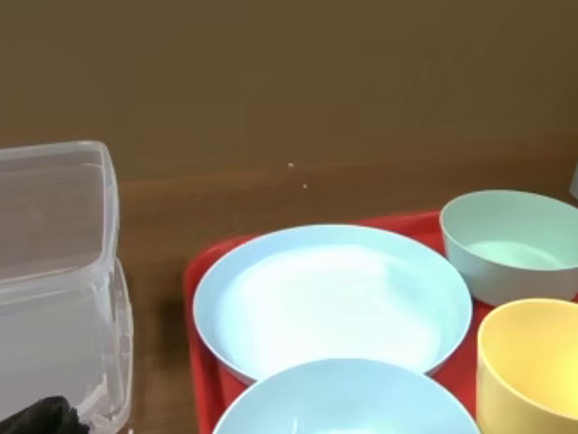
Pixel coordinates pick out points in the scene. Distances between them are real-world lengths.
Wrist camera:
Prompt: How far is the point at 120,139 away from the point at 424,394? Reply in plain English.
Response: In the real scene, the point at 120,139 and the point at 424,394 are separated by 43.1 centimetres, point to point.

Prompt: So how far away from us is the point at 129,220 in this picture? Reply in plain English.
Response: The point at 129,220 is at a depth of 53.5 centimetres.

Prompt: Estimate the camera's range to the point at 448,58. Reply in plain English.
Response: The camera depth at the point at 448,58 is 61.8 centimetres.

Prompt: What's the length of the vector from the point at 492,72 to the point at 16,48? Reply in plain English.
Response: distance from the point at 492,72 to the point at 16,48 is roughly 48.5 centimetres

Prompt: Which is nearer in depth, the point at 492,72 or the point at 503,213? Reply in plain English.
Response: In this photo, of the point at 492,72 and the point at 503,213, the one closer to the camera is the point at 503,213.

